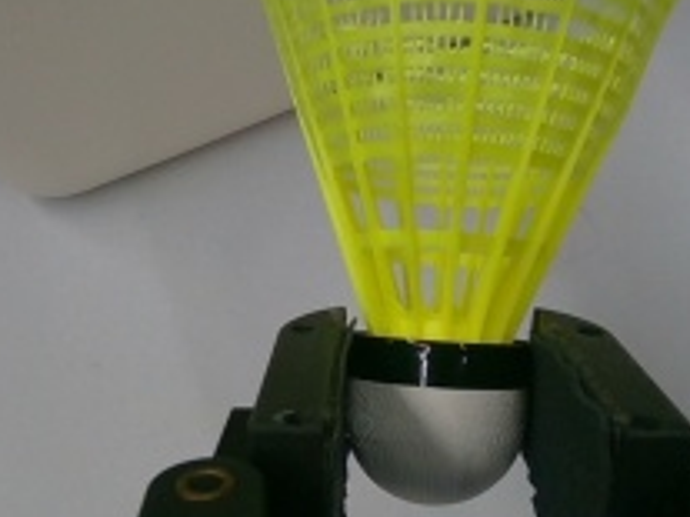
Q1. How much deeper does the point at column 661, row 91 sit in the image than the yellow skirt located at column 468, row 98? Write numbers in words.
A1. twenty centimetres

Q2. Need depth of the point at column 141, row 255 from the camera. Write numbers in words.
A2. twenty-seven centimetres

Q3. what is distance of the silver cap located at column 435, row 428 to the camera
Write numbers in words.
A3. eight centimetres

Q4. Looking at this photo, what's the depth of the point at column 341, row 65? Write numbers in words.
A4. eight centimetres

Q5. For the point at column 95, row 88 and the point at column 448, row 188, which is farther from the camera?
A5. the point at column 95, row 88

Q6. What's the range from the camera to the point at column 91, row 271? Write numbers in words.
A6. twenty-seven centimetres

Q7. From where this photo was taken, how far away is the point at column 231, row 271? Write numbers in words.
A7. twenty-six centimetres

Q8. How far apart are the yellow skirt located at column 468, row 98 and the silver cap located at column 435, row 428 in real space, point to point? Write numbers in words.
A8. four centimetres

